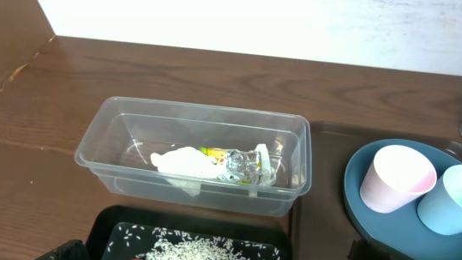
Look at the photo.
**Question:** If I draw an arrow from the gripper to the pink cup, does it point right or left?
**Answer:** right

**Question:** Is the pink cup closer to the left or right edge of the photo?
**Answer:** right

